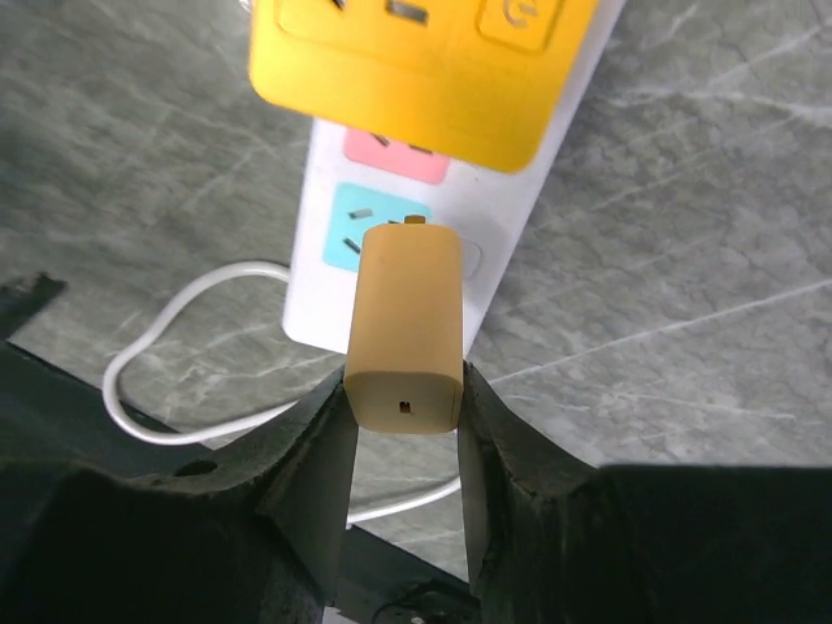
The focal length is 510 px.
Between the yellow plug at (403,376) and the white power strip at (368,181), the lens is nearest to the yellow plug.
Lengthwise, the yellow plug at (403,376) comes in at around 5.5 cm.
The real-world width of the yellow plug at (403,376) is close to 2.6 cm.
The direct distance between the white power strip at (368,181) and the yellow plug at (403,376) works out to 8.4 cm.
